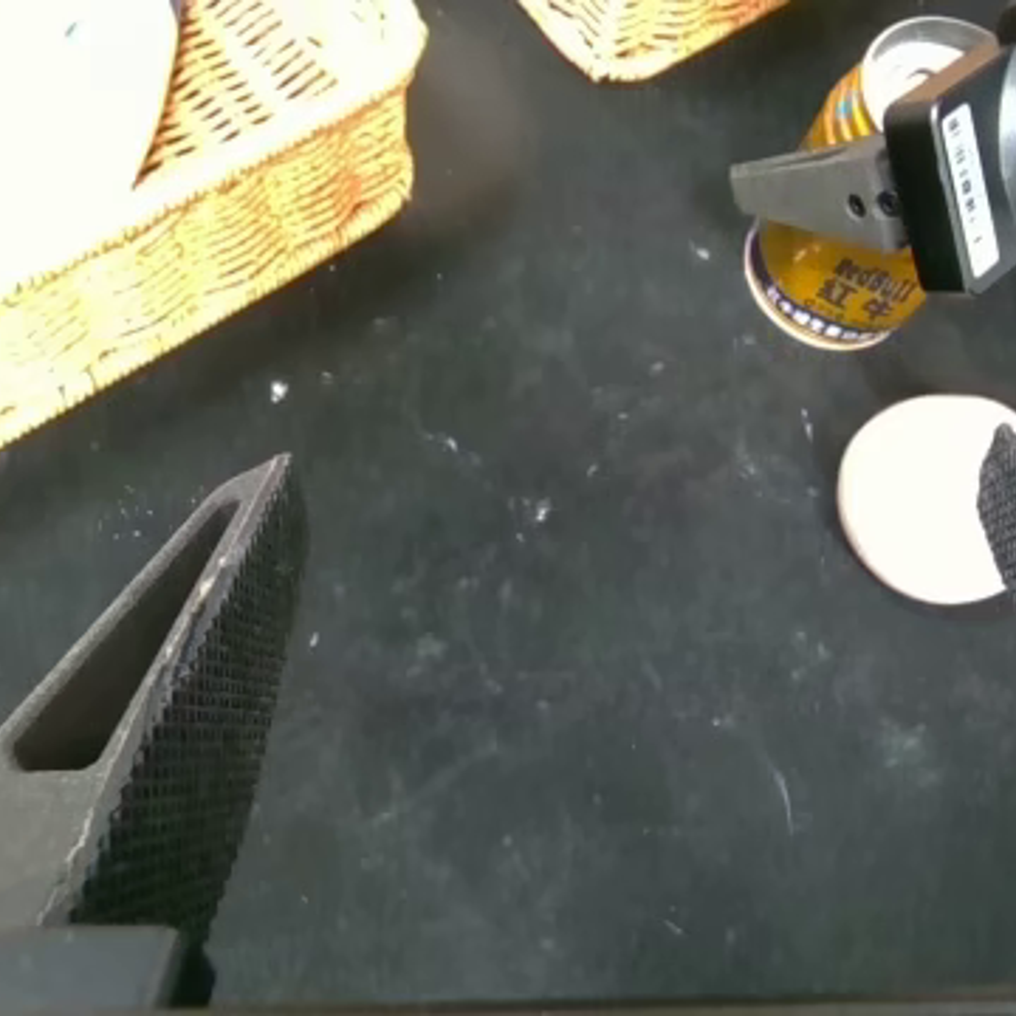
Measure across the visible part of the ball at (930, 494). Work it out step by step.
Actual size ≈ 7.0 cm
Edge pixels: (902, 594), (958, 396)
Size in the image = √((958 - 902)² + (594 - 396)²) = 206 px
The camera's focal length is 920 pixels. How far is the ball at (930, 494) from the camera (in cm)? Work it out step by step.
Distance = focal length × actual size / size in the image = 920 × 7.0 / 206 = 31.3 cm
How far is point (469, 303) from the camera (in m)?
0.312
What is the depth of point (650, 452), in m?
0.306
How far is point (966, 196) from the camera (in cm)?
22.6
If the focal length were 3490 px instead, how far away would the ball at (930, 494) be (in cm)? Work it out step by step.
Distance = focal length × actual size / size in the image = 3490 × 7.0 / 206 = 118.6 cm
